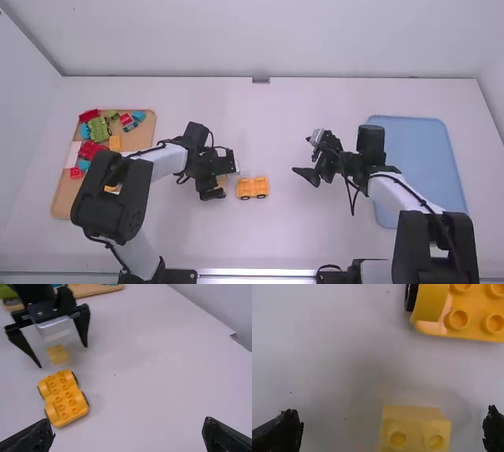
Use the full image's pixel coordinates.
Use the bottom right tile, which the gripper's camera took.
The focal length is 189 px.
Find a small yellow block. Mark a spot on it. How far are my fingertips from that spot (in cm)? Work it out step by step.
Where the fingertips would meet: pixel (391, 421), depth ~ 9.5 cm
Small yellow block: pixel (415, 431), depth ~ 8.4 cm
Ahead = object depth - fingertip depth = 8.4 - 9.5 = -1.1 cm
Right of the fingertips ~ 1.1 cm
Down from the fingertips ~ 0.1 cm
Straight-line distance = sqrt(ahead**2 + right**2 + down**2) = sqrt((-1.1)**2 + 1.1**2 + 0.1**2) = 1.6 cm
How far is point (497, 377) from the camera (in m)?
0.11
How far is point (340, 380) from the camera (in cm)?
10.4
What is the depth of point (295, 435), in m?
0.09
